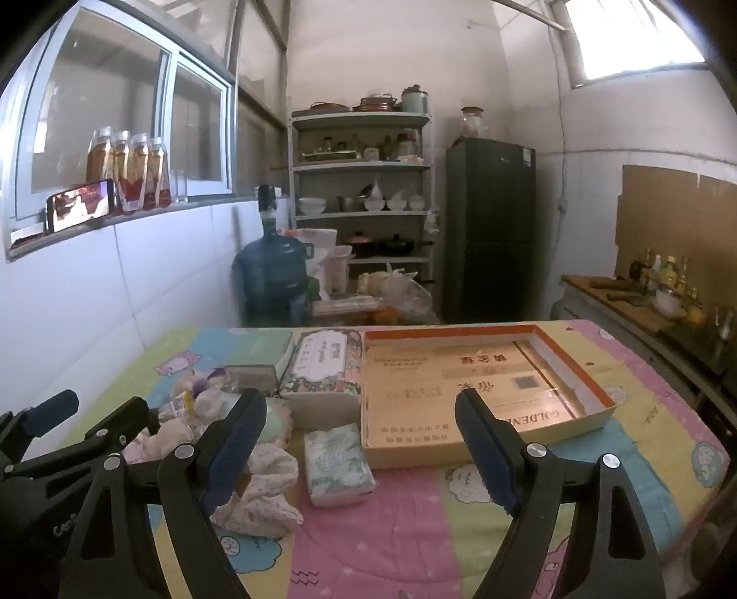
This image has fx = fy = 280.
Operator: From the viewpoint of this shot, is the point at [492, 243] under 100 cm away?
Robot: no
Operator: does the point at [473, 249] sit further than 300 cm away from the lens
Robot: no
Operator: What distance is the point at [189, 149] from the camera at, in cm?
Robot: 73.9
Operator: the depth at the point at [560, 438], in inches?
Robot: 9.0
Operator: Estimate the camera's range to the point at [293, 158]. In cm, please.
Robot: 166.9
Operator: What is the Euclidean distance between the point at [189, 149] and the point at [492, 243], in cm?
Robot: 183.5
